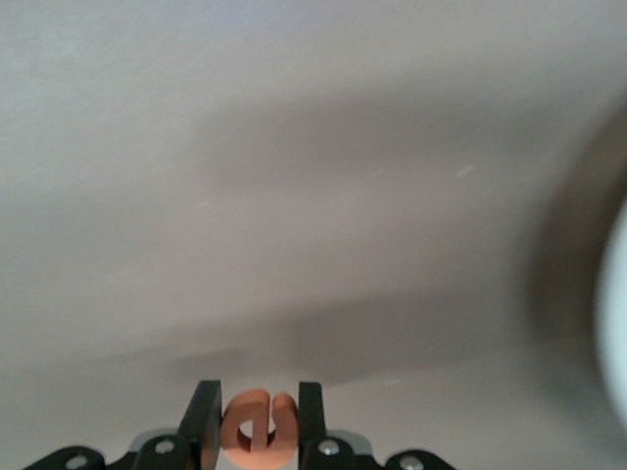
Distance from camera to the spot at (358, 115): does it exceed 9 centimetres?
yep
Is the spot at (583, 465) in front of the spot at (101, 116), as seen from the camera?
nope
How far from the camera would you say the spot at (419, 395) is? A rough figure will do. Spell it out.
twenty-one centimetres
